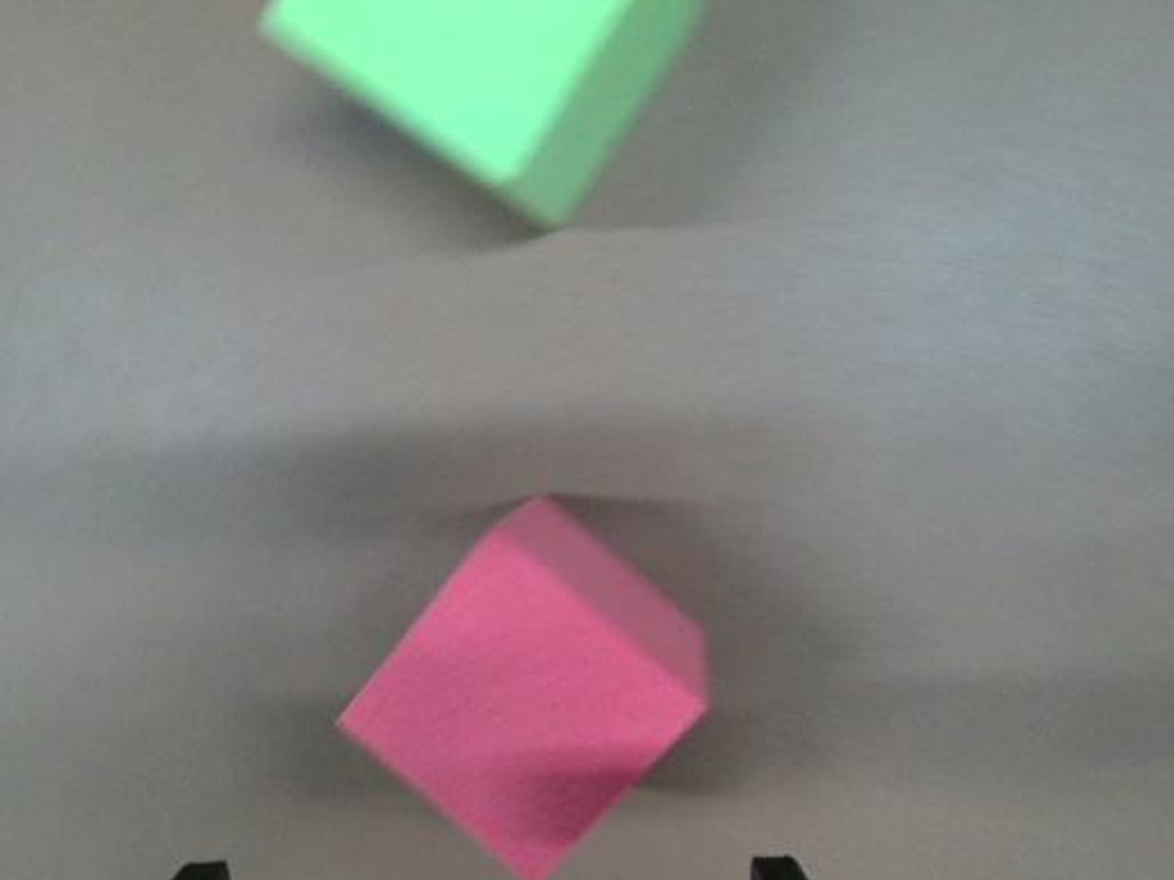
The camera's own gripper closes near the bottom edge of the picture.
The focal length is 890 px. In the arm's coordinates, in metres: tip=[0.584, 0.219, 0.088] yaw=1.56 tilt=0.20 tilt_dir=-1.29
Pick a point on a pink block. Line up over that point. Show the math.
Pink block: pixel (550, 673)
Spot straight below the gripper: (531, 792)
Error right in the image ≈ 0.005 m
Error up in the image ≈ 0.028 m
Image right, in the arm's axes = (cos(yaw), sin(yaw)) = (cos(1.56), sin(1.56)) = (0.011, 1.000)
Image up, in the arm's axes = (-sin(yaw), cos(yaw)) = (-1.000, 0.011)
Move = error right × image right + error up × image up = 0.005 × (0.011, 1.000) + 0.028 × (-1.000, 0.011) = (-0.028, 0.005) m
New position = tip + move = (0.584, 0.219) + (-0.028, 0.005) = (0.556, 0.224) m
Distance to move = √((-0.028)² + 0.005²) = 0.028 m
Lined up before moving (within 0.02 m)? 0.028 ≥ 0.02, so no
